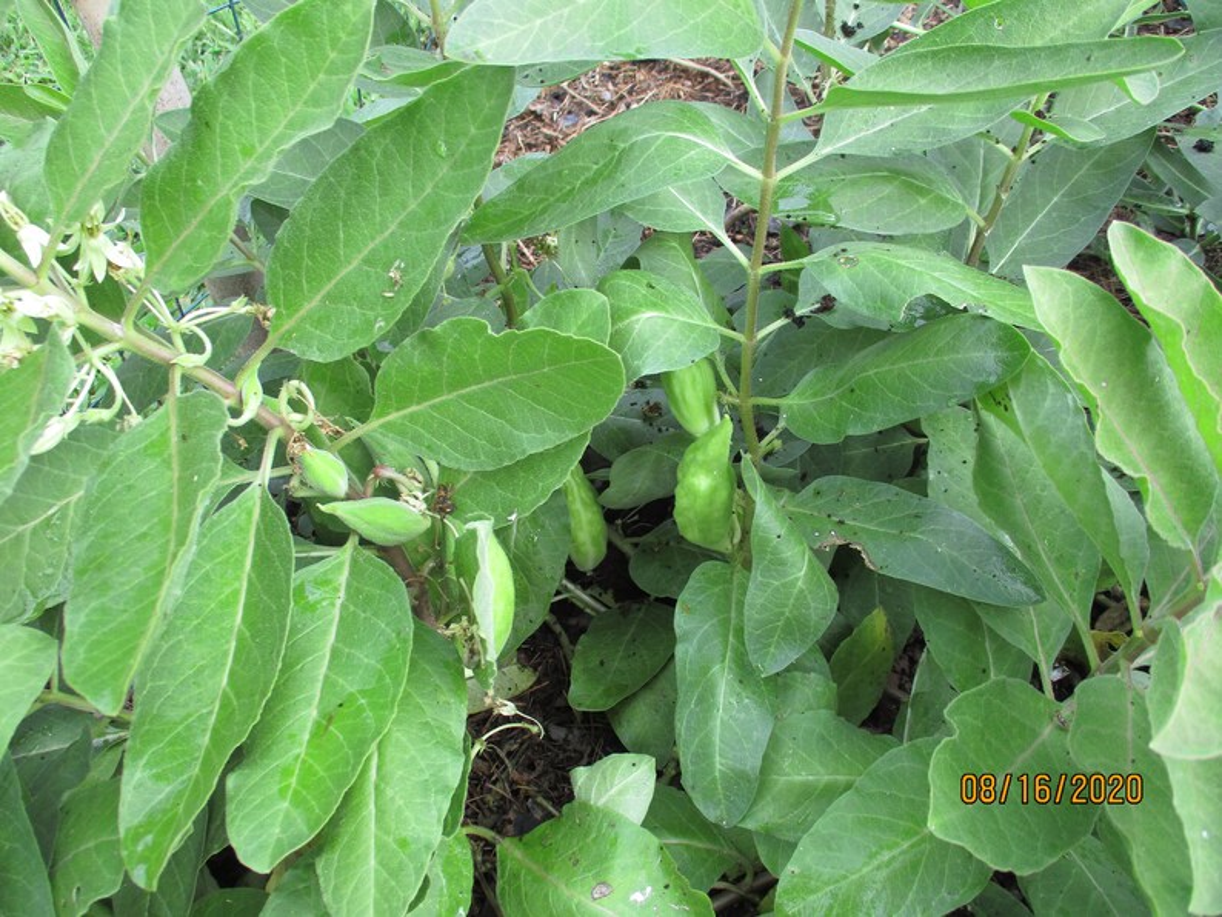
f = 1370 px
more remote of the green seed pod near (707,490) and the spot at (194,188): The green seed pod near (707,490)
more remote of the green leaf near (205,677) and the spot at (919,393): The spot at (919,393)
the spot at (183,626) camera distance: 42.6 centimeters
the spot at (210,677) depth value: 42.1 centimeters
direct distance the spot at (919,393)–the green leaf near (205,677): 26.5 centimeters
